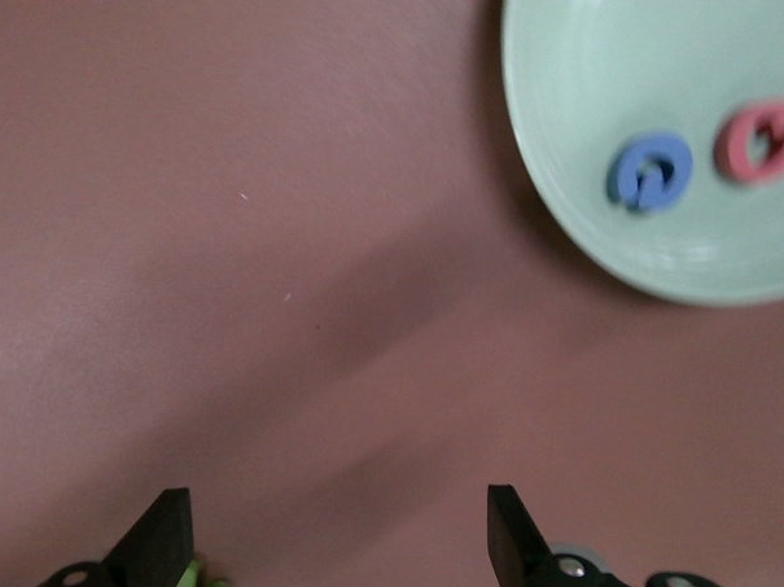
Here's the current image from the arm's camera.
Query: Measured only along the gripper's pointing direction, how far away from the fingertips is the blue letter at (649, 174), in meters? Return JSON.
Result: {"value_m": 0.054}
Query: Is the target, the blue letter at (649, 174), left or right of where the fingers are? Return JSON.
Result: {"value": "right"}
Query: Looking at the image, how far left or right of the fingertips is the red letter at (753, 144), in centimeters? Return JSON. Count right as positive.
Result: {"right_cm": 17.2}
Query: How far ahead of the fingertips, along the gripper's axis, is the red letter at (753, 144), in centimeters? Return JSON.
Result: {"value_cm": 5.8}
